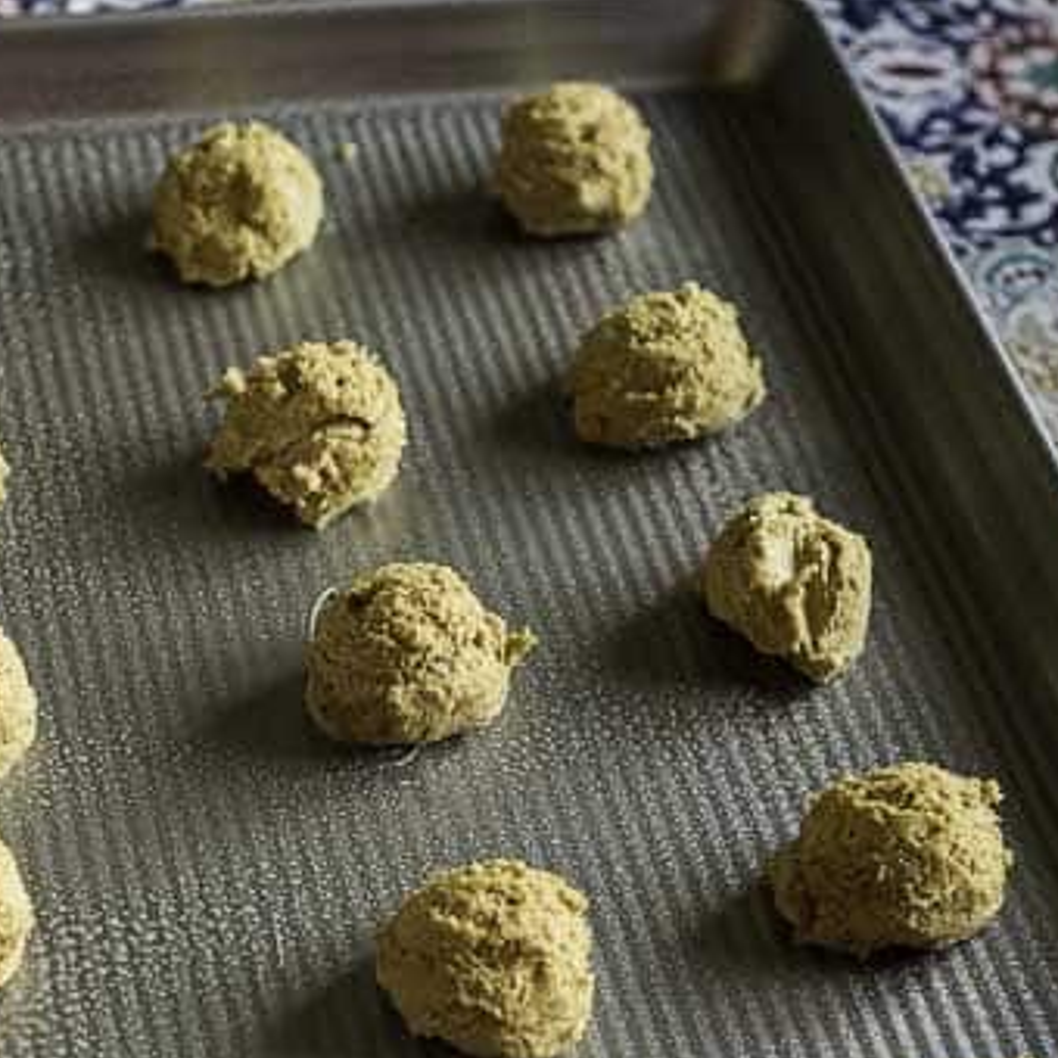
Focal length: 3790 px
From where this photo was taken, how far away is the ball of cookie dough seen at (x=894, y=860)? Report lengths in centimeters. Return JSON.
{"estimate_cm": 68.7}

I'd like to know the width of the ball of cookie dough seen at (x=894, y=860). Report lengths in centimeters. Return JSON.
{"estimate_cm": 4.3}

